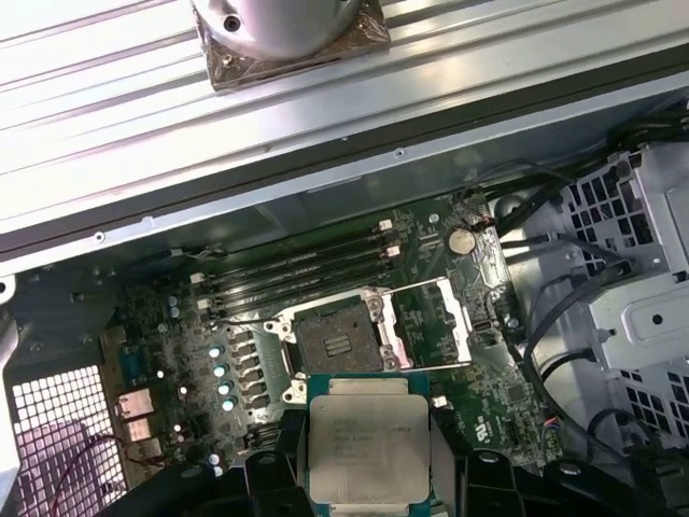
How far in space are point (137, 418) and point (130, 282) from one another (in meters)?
0.103

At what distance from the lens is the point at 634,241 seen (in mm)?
273

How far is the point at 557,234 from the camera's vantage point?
344 millimetres

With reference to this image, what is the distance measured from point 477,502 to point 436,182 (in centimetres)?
23.3

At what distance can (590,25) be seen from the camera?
0.366m

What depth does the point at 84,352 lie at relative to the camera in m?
0.284

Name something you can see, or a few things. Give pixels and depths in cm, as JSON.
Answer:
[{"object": "gripped cpu", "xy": [368, 446], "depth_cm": 15.1}]

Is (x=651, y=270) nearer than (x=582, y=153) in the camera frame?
Yes

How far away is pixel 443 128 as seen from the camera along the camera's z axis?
0.189m

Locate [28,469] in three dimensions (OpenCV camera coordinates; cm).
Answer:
(-16.1, 10.6, 21.8)

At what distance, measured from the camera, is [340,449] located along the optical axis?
0.151 meters

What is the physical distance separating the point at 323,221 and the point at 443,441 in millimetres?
217

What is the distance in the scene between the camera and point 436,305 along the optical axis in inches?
13.00

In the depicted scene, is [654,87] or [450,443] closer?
[450,443]

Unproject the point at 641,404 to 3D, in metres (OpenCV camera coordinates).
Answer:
(0.223, 0.105, 0.314)

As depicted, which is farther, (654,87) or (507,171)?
(507,171)

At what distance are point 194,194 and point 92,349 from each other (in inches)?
6.89

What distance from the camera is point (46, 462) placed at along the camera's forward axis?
230 millimetres
